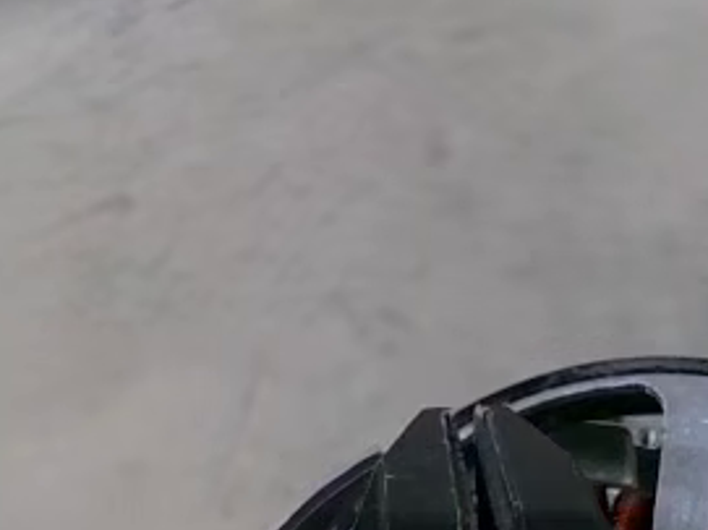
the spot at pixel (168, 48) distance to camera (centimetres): 26.3
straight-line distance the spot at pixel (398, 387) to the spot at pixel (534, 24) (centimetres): 10.2
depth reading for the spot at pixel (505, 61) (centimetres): 23.1
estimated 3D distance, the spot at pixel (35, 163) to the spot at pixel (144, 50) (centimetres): 4.3
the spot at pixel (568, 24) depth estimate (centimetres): 23.5
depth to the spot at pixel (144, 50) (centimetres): 26.5
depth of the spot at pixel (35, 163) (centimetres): 24.3
